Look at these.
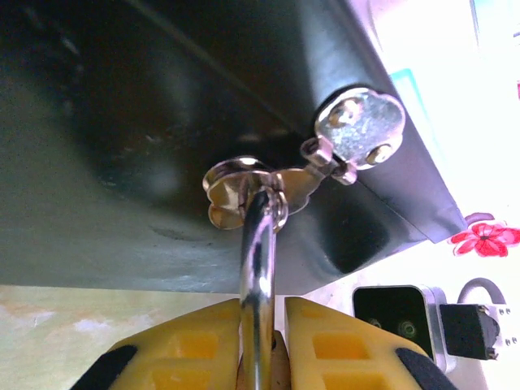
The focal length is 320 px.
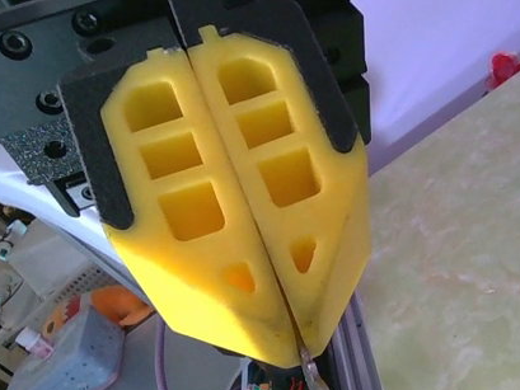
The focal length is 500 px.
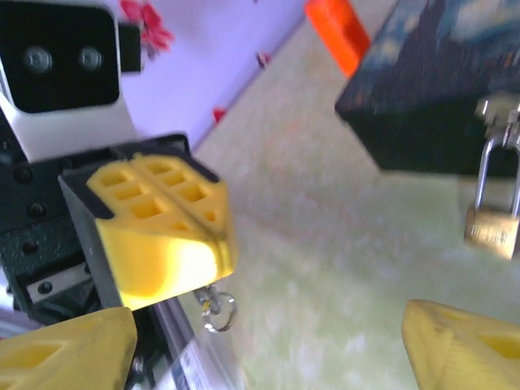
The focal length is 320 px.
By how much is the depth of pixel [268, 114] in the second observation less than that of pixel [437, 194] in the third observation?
157 millimetres
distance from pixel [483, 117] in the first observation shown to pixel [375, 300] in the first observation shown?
About 215 millimetres
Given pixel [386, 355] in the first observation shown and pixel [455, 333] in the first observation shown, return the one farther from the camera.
Pixel [455, 333] in the first observation shown
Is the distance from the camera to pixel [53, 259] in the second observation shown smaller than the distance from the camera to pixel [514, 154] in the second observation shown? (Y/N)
N
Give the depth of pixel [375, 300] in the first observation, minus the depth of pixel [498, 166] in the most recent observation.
-50 millimetres
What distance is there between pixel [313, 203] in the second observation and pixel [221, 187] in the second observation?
About 17 millimetres
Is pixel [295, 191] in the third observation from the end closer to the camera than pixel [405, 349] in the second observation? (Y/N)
Y
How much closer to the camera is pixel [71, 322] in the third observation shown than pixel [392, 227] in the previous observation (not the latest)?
462 millimetres
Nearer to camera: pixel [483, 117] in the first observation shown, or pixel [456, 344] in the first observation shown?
Pixel [456, 344] in the first observation shown
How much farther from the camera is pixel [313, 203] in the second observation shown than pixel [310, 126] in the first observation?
26 millimetres
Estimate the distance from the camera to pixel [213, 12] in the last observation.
About 686 millimetres
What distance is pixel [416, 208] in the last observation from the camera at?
About 260 millimetres
